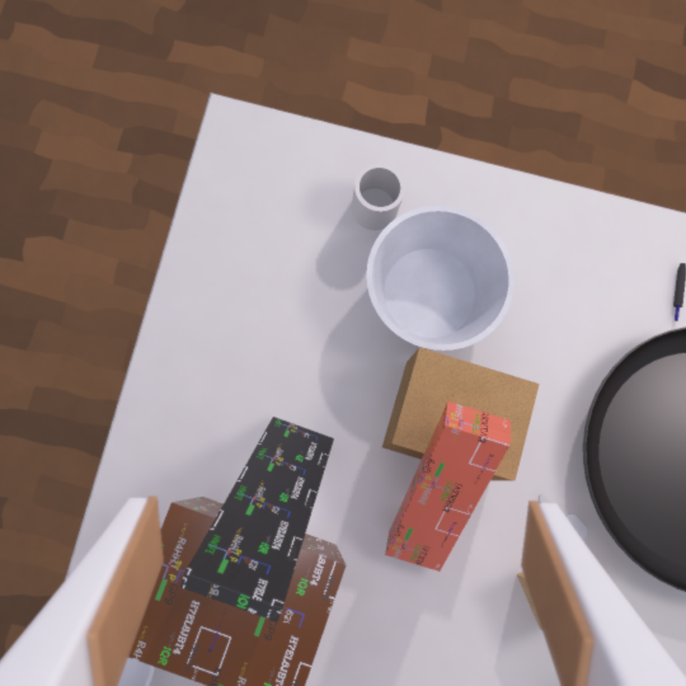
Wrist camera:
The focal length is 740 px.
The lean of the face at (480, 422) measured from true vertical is 49°.
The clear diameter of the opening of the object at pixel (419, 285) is 11 centimeters.
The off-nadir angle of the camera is 11°.
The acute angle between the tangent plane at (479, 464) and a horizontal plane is 49°.
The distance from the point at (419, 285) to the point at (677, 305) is 24 centimeters.
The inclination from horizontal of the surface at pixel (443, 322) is 0°.
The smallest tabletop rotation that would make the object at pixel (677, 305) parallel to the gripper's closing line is 80°.
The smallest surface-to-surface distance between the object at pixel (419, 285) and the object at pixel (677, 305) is 17 centimeters.
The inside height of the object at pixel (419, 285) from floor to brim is 6 centimeters.
